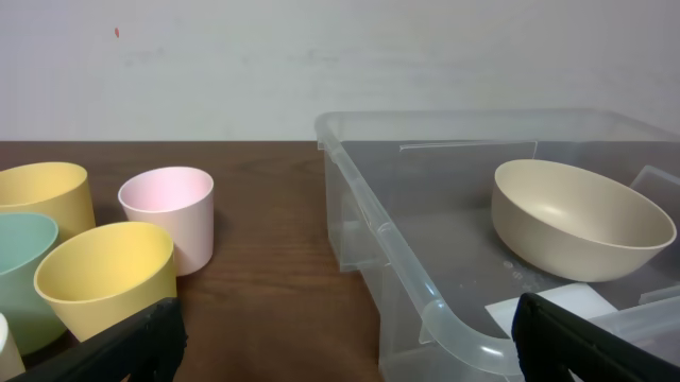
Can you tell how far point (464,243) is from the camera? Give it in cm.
39.3
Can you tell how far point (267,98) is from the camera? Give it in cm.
55.9
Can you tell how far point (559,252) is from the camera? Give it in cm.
31.8
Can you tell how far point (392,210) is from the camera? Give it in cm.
40.8
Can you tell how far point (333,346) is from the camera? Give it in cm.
27.4
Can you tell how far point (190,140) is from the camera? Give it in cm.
58.2
